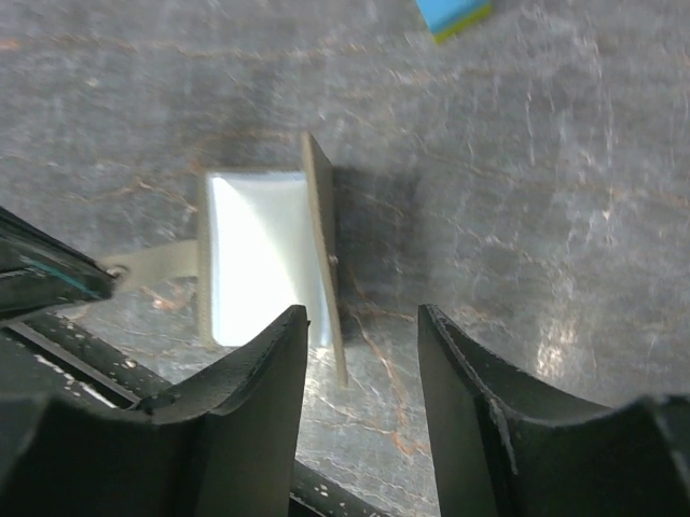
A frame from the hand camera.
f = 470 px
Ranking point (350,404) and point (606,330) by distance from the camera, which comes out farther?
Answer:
Point (350,404)
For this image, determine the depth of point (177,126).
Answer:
Roughly 304 millimetres
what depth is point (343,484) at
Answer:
Roughly 263 millimetres
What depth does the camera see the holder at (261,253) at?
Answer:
Roughly 265 millimetres
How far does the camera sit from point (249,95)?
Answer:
Roughly 285 millimetres
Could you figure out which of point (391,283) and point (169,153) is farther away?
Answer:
Point (169,153)
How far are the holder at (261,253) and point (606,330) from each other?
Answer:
Roughly 183 millimetres
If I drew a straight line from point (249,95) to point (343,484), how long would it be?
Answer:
Roughly 235 millimetres
